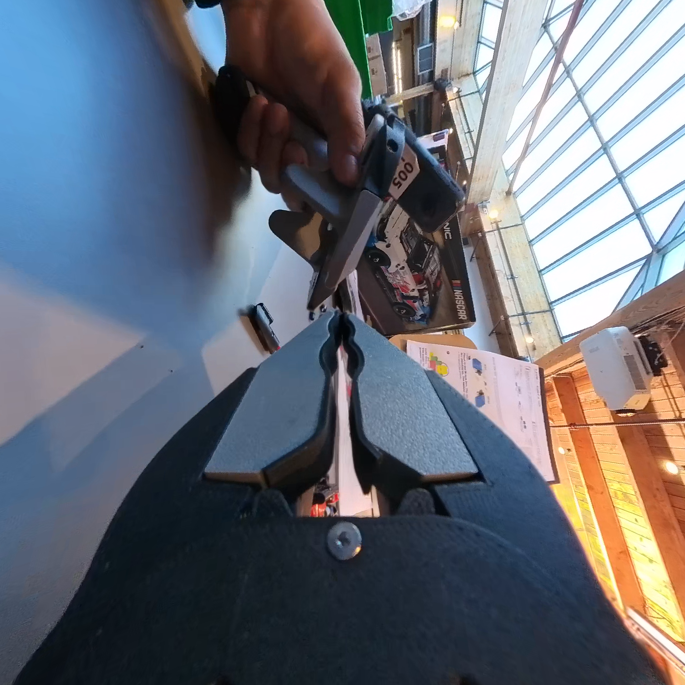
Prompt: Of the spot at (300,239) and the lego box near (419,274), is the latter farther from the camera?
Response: yes

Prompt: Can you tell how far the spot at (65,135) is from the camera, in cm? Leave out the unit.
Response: 9.8

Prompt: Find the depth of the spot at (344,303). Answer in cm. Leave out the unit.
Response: 44.9

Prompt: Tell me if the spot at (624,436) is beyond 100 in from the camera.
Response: yes

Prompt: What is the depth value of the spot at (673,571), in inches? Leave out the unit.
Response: 124.6

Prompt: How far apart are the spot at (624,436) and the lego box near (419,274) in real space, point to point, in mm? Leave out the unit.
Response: 4627

